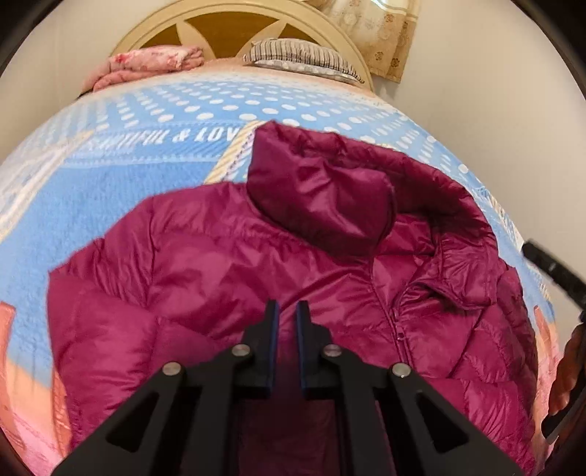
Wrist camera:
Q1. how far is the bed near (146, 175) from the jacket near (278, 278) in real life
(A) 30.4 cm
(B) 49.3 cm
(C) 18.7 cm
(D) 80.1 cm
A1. C

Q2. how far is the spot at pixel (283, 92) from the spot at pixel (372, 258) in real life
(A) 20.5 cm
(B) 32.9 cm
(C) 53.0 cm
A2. C

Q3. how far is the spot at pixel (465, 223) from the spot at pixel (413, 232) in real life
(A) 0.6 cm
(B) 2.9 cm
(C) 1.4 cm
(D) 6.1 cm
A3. D

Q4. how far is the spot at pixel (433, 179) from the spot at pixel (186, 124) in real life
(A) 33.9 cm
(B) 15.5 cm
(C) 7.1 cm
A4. A

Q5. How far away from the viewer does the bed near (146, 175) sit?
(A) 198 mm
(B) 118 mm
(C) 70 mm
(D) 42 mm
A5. A

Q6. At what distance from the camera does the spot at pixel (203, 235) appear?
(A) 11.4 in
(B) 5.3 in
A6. B

